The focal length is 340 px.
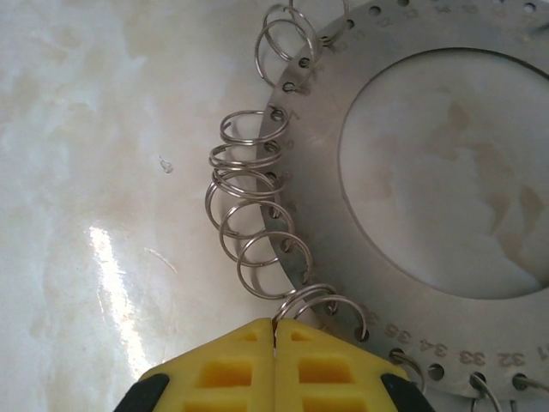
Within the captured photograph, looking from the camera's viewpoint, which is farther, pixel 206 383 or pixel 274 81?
pixel 274 81

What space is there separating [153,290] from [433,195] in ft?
0.313

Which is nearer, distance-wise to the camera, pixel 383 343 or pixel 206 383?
pixel 206 383

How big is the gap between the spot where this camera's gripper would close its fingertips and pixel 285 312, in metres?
0.008

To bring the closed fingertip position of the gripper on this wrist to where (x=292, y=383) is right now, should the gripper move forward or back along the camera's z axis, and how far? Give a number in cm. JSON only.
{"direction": "back", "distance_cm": 3.3}

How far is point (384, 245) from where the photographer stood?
107mm

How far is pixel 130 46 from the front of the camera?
128mm

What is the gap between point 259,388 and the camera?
2.34 inches

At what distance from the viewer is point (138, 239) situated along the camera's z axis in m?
0.111

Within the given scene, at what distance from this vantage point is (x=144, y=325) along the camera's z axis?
0.345 ft

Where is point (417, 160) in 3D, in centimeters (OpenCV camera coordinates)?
(4.8, -1.7, 11.3)

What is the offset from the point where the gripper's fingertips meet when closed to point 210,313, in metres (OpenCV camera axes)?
(-0.021, -0.003, 0.011)

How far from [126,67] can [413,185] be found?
11.2 centimetres

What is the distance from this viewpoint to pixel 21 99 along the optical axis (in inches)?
4.91

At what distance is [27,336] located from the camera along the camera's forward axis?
0.106 metres

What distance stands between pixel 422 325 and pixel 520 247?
1.57 inches

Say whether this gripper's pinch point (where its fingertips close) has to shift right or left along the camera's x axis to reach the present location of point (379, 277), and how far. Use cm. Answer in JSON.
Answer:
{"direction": "right", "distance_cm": 3.2}

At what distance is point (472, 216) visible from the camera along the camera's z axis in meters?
0.108

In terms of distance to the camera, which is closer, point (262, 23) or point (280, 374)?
point (280, 374)

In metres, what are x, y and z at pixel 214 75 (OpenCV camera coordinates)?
(-0.022, -0.049, 0.123)

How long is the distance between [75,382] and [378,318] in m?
0.095

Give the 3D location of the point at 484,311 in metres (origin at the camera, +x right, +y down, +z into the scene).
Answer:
(0.063, 0.031, 0.101)

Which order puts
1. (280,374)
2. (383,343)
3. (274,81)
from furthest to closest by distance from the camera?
(274,81)
(383,343)
(280,374)

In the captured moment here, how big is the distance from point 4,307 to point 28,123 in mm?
65

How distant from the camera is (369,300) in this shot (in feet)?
0.339

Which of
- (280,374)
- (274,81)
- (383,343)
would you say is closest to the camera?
(280,374)
